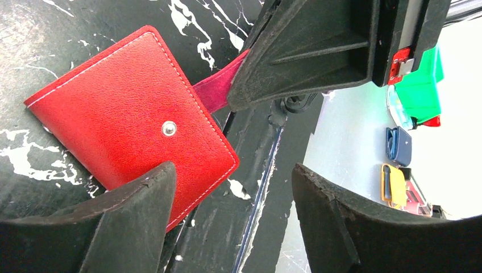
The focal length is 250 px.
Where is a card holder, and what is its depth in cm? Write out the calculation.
Location: (121, 109)
Edges: (89, 170), (199, 99)
Size in pixels = √((199 − 89)² + (170 − 99)²) = 131 px
Actual size ≈ 7.2 cm
Depth = focal length × actual size ÷ size in pixels = 250 × 7.2 ÷ 131 = 13.7 cm
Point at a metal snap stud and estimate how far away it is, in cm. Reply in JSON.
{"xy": [169, 128], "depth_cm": 14.2}
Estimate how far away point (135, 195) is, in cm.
9.4
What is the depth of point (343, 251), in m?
0.078
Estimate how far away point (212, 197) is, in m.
0.206
